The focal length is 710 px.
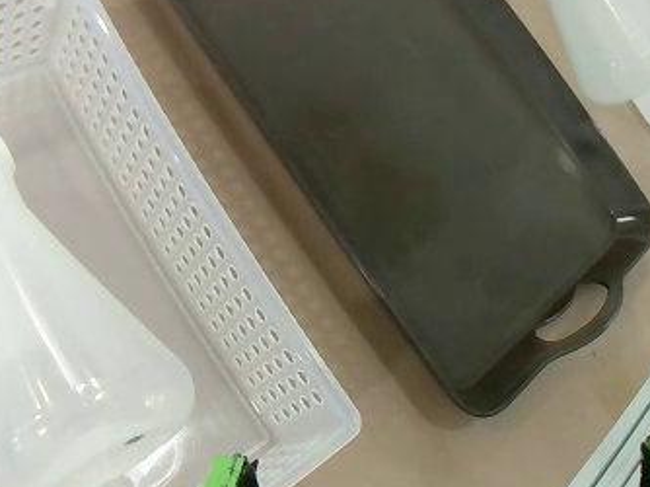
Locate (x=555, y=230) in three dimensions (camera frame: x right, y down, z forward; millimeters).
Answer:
(178, -10, 527)

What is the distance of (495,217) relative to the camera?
0.504 m

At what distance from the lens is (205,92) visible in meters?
0.443

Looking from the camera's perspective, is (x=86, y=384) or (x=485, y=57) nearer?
(x=86, y=384)

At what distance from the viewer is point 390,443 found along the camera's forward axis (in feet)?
1.335

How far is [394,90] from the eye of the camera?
19.97 inches

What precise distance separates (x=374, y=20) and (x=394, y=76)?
0.170 feet

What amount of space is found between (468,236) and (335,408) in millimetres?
209

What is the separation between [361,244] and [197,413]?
151 millimetres

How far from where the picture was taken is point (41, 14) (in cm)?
35.7

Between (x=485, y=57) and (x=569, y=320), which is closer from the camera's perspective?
(x=569, y=320)

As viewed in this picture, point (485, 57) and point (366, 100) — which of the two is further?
point (485, 57)

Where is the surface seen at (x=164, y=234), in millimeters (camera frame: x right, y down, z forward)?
(-86, -5, 373)

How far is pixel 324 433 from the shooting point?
0.325 meters

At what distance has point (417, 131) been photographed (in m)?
0.502

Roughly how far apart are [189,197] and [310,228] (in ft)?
0.388

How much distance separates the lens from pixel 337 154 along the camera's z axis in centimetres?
46.4
